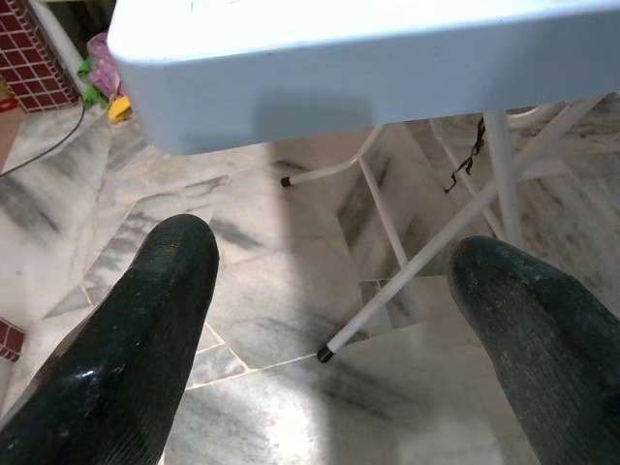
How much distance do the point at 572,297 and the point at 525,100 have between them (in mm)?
116

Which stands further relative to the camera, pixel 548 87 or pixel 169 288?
pixel 548 87

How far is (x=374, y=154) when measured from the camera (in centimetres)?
107.9

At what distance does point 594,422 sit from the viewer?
0.190ft

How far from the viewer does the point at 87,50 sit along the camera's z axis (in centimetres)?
123.7

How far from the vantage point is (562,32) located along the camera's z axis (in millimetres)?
134

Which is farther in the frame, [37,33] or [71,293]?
[37,33]

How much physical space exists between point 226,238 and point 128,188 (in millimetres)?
347

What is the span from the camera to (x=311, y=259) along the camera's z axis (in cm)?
88.4

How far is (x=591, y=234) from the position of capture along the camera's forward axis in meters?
0.91

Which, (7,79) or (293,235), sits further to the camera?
(7,79)

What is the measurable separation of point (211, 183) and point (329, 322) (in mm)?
500

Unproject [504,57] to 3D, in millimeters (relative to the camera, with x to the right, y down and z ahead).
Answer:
(70, -64, 138)

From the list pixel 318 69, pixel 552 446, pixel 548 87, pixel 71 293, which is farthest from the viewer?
pixel 71 293

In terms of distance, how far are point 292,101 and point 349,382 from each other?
68.9 cm

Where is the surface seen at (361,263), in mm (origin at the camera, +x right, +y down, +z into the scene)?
(115, 66, 876)

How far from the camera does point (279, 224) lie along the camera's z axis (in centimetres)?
94.3

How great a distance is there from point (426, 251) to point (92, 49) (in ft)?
3.86

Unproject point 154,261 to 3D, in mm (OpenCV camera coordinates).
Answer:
(-31, 5, 77)

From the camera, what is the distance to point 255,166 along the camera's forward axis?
1.07 metres

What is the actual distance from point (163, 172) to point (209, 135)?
1016 mm

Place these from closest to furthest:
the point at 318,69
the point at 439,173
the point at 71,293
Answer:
1. the point at 318,69
2. the point at 71,293
3. the point at 439,173

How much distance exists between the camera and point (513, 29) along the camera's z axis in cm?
13.1
